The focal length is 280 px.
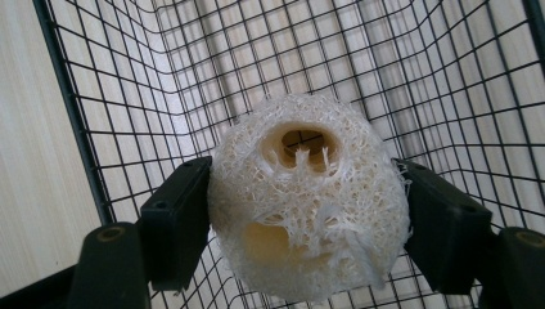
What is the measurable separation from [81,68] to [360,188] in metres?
0.19

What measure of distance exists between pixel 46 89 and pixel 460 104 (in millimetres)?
257

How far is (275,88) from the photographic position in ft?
0.54

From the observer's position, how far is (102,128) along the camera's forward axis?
18.2 cm

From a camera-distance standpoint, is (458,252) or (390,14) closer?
(458,252)

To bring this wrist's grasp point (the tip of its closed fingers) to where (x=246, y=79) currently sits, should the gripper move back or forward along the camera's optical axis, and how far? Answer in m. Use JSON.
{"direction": "forward", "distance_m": 0.054}

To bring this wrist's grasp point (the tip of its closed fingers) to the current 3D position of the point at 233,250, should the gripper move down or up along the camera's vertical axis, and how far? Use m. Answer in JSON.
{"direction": "down", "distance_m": 0.020}

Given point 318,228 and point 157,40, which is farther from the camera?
point 157,40

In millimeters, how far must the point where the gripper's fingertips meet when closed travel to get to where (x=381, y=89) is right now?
82

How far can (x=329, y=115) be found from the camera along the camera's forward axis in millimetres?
82

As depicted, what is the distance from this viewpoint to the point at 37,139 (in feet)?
0.62

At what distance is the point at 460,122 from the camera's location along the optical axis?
5.43 inches

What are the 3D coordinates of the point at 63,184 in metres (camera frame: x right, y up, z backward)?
(-0.142, -0.020, -0.189)

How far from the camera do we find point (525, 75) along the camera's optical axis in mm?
143

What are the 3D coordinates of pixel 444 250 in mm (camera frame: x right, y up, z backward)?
(43, -24, -69)

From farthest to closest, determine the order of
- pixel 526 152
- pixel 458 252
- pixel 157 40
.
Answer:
pixel 157 40
pixel 526 152
pixel 458 252

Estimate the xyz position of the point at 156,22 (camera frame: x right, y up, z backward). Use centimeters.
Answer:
(-7.2, 8.3, -17.3)

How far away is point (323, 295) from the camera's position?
0.261 ft

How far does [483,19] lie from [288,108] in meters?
0.14

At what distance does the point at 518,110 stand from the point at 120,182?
0.21 m

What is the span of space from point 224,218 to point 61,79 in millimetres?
75

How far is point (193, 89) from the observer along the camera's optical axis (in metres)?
0.17

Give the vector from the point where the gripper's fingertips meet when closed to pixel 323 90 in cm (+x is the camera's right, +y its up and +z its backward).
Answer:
(2.1, 4.5, -4.8)

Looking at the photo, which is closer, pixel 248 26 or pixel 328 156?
pixel 328 156

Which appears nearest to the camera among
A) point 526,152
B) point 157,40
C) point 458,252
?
point 458,252

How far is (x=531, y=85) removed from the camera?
0.14 m

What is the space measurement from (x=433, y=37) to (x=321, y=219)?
11.6 centimetres
